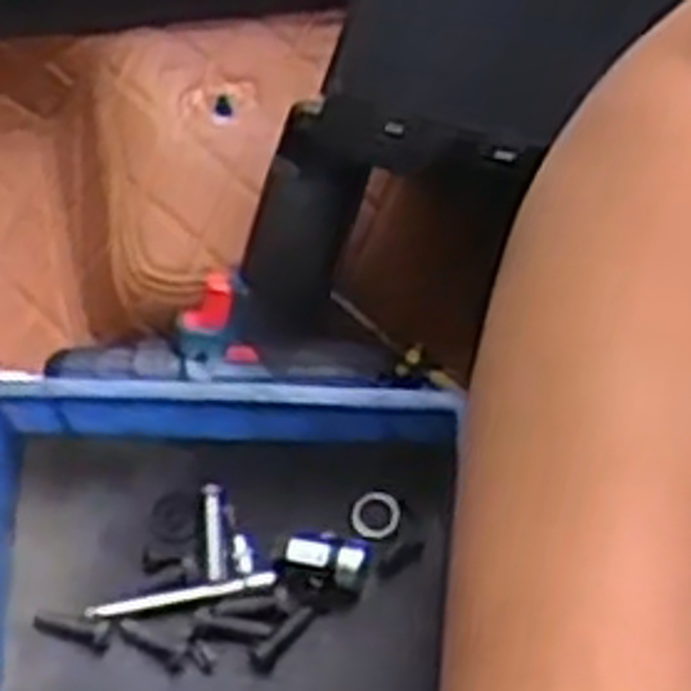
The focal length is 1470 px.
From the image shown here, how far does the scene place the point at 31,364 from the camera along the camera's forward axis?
2.681ft

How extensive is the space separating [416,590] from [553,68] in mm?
274

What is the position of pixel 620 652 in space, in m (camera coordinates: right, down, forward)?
(0.051, 0.057, 0.276)

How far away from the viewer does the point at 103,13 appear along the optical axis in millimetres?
822

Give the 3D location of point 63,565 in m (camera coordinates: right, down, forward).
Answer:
(-0.150, 0.117, 0.772)

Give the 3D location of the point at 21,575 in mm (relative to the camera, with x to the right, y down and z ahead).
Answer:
(-173, 122, 770)

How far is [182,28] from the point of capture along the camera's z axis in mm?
827

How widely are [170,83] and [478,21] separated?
0.678 feet

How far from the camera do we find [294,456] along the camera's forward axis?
2.565ft

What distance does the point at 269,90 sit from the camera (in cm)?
82.7

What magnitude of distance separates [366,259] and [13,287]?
204 millimetres

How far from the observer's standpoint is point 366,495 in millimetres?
786

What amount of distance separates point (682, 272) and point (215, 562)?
48.4cm

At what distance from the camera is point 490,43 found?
2.232 feet

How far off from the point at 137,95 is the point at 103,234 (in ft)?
0.26

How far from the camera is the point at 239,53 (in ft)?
2.72

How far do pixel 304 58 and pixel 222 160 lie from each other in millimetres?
79

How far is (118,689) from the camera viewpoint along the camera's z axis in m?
0.75
